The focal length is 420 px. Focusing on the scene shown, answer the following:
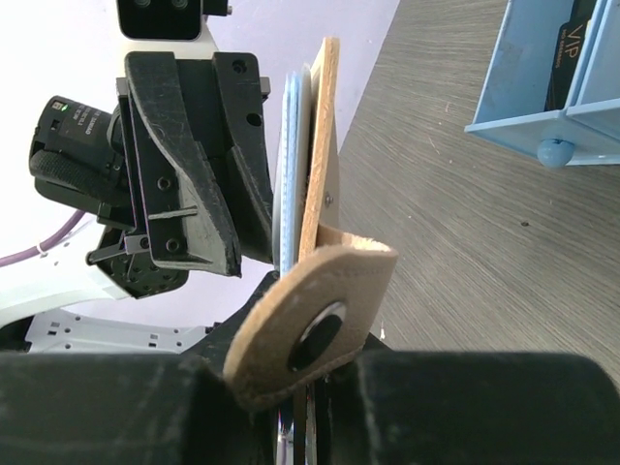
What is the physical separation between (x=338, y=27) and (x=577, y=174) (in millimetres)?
505

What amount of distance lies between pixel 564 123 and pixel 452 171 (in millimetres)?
187

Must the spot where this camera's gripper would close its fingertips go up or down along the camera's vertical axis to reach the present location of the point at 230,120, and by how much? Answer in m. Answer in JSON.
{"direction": "up", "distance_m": 0.068}

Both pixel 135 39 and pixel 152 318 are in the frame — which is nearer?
pixel 135 39

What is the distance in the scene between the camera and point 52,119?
25.2 centimetres

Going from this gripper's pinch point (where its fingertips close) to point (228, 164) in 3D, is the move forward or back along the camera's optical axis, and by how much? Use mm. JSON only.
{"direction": "forward", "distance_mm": 36}

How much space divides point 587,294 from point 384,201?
10.84 inches

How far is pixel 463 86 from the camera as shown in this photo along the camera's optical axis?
0.416m

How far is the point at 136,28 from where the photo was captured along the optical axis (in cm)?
21.3

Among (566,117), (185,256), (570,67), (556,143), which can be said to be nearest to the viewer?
(185,256)

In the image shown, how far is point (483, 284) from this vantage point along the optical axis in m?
0.328

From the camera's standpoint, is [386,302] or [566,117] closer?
[566,117]

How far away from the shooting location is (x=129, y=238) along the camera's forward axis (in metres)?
0.204

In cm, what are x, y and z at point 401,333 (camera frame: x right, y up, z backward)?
(8.9, -9.8, -40.7)

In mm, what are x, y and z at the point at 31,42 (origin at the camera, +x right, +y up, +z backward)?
(-399, 273, -589)

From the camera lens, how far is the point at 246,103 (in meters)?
0.198

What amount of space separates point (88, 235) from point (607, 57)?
0.365 meters

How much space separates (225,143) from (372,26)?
580 millimetres

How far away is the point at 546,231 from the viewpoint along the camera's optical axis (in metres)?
0.288

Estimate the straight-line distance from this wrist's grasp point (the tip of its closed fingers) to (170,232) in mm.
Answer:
76

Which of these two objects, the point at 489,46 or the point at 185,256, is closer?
the point at 185,256

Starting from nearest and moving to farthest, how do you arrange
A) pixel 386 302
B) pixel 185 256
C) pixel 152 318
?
1. pixel 185 256
2. pixel 386 302
3. pixel 152 318

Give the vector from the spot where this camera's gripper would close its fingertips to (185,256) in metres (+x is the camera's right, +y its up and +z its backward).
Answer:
(-0.051, 0.007, -0.038)

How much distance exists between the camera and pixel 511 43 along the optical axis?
0.272 meters

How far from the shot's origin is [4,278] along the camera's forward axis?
35.3 cm

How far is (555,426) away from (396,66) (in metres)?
0.590

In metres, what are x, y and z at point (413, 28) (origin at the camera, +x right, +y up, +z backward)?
(0.134, 0.266, -0.546)
